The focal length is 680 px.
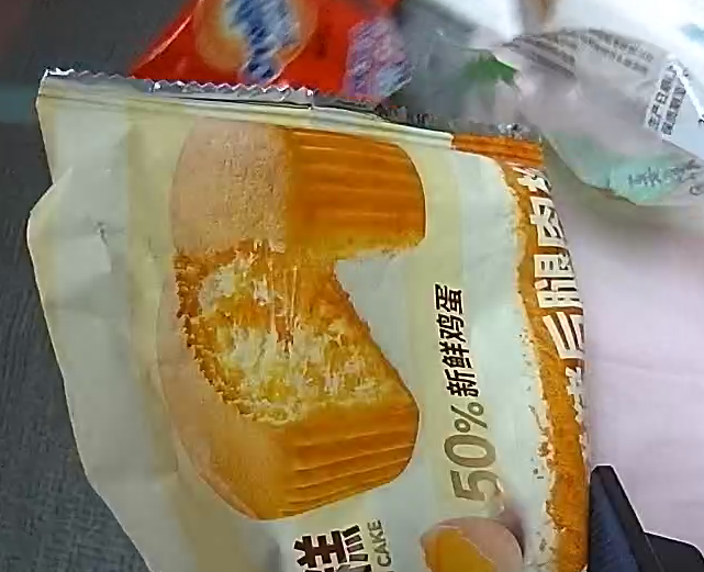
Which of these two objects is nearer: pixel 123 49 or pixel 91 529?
pixel 91 529

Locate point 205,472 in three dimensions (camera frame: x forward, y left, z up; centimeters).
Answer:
(9.0, 2.1, -2.5)

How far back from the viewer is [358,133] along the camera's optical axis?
0.110 metres

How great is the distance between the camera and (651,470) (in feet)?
0.516

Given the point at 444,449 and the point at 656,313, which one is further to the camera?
the point at 656,313

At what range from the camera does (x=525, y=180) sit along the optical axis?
12.1 centimetres

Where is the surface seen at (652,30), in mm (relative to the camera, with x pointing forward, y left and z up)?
(195, -96, 86)

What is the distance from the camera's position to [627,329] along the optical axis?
0.574 feet

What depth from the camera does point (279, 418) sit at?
94mm

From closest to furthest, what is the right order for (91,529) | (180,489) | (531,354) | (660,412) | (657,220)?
(180,489) < (531,354) < (91,529) < (660,412) < (657,220)

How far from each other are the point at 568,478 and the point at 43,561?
11.5 centimetres

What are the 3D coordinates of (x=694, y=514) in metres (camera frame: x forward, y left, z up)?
(0.153, -0.089, -0.060)

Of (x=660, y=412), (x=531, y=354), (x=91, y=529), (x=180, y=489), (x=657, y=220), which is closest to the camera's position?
(x=180, y=489)

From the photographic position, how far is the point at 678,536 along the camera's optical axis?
150 millimetres

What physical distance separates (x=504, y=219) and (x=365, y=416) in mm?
44

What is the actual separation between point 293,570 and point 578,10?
0.607 feet

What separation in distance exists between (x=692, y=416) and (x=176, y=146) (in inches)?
5.84

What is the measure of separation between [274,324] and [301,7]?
0.344 feet

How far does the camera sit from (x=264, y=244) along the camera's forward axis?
99mm

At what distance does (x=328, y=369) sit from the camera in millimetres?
98

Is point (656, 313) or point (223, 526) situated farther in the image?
point (656, 313)

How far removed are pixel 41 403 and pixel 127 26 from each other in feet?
0.413

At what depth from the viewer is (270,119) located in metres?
0.104
